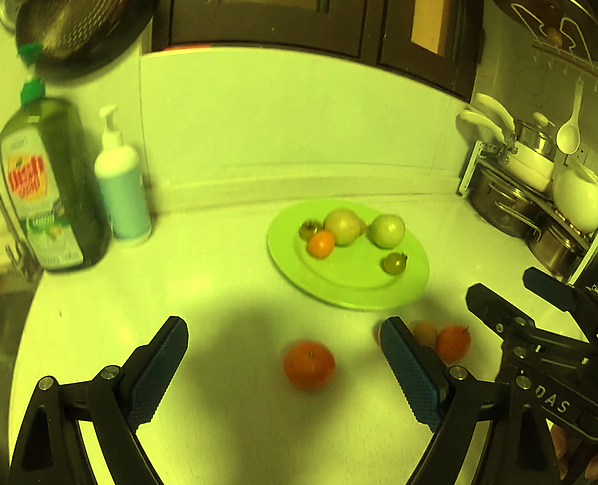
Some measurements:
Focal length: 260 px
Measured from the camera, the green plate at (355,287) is twelve inches away.
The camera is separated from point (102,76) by nine inches.
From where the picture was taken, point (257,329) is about nine inches away.
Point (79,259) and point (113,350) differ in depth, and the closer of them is point (113,350).
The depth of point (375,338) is ten inches.
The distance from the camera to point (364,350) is nine inches.
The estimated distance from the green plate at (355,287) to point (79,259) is fourteen inches.
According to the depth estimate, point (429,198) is twenty-two inches from the camera.
